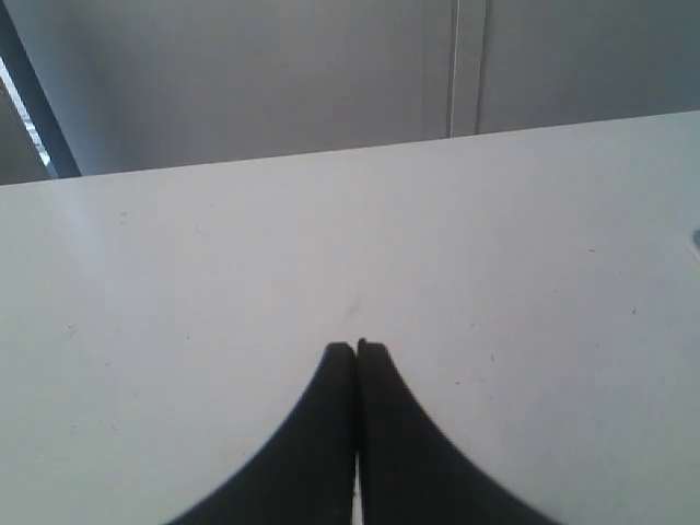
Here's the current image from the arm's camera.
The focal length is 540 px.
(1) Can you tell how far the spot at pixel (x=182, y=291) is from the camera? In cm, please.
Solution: 53.0 centimetres
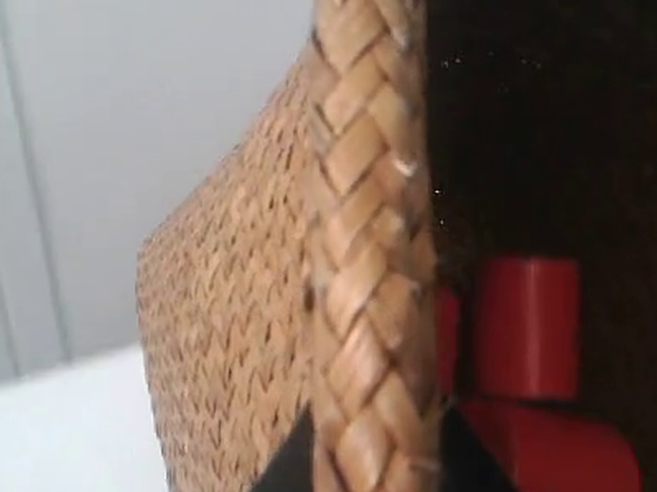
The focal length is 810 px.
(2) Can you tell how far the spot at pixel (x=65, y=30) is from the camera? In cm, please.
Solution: 61.9 centimetres
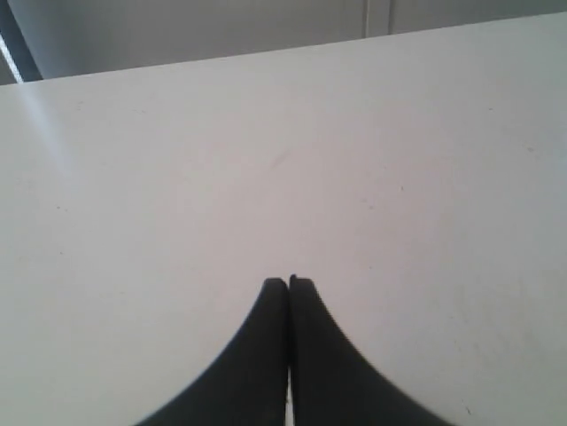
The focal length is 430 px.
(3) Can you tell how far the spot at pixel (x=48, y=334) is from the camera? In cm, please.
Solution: 29.4 centimetres
